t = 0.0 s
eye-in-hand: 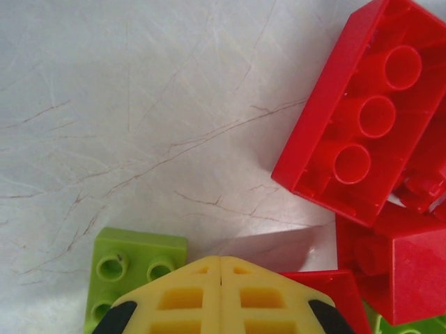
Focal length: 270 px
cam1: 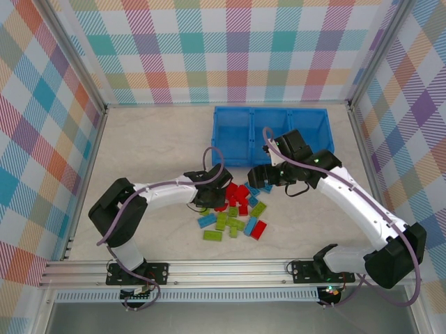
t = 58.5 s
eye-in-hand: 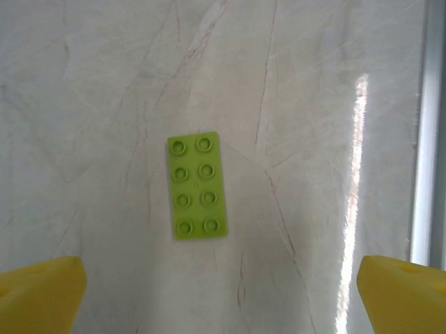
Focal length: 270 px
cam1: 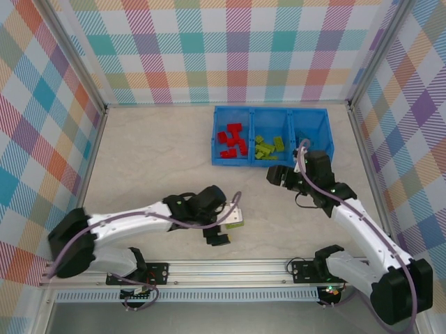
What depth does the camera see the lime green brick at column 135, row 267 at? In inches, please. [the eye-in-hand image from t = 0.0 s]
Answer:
The depth is 3.6 in.
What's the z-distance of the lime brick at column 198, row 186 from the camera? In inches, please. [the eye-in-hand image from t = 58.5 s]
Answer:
The depth is 6.4 in.
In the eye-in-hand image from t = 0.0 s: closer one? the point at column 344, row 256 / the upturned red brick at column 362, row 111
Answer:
The upturned red brick at column 362, row 111 is nearer the lens.
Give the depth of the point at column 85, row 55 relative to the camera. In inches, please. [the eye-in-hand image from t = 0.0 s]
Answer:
Roughly 3.5 in.
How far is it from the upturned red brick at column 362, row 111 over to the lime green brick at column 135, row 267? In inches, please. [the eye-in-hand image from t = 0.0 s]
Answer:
3.5 in or so.
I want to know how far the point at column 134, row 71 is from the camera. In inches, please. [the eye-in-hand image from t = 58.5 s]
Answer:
Maybe 7.3 in.
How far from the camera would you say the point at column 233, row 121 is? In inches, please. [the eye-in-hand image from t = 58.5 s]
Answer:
Somewhere near 6.9 in.
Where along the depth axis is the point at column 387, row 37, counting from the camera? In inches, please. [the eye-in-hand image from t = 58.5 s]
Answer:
Depth: 6.7 in.
